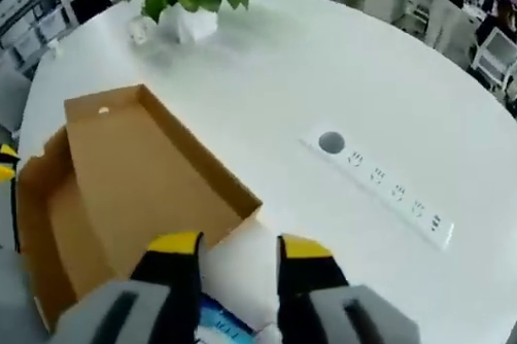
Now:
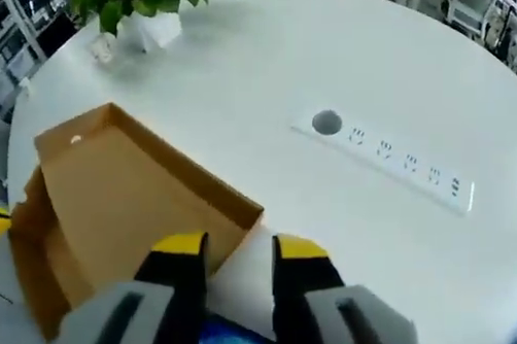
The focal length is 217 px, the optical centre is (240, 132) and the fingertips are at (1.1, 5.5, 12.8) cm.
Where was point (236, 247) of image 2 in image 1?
[231, 231]
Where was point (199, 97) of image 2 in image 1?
[223, 95]
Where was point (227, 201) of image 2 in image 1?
[233, 192]
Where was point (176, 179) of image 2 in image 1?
[191, 166]
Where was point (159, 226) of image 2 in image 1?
[169, 207]
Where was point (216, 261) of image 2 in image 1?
[210, 243]
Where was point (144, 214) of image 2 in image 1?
[157, 190]
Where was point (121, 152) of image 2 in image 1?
[143, 131]
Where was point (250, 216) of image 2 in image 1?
[250, 208]
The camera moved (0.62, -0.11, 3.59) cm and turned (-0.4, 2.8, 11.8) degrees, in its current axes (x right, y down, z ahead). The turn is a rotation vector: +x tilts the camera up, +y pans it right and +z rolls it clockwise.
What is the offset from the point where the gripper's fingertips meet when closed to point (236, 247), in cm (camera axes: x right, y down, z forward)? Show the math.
Match in image 1: (231, 231)
Lens distortion: too large to triangulate
Depth: about 14.6 cm
Right of the camera: about -0.3 cm
Down from the camera: about 8.5 cm
From the fingertips = (right, down, depth) - fingertips = (-0.3, 8.5, 14.6) - (1.1, 5.5, 12.8) = (-1.4, 3.0, 1.8) cm
Would the fingertips close on that exact spot? no
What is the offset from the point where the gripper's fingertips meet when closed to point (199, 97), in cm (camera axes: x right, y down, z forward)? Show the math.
Match in image 1: (223, 95)
Lens distortion: small
With the camera's turn undone = (223, 95) rotated by (0.4, -2.8, -11.8) degrees = (205, 99)
Parallax in x = 205 - 199 = 6 px, too small to triangulate
Depth: about 35.7 cm
Right of the camera: about -7.0 cm
Down from the camera: about -6.0 cm
From the fingertips = (right, down, depth) - fingertips = (-7.0, -6.0, 35.7) - (1.1, 5.5, 12.8) = (-8.1, -11.5, 22.9) cm
Would the fingertips close on that exact spot? no
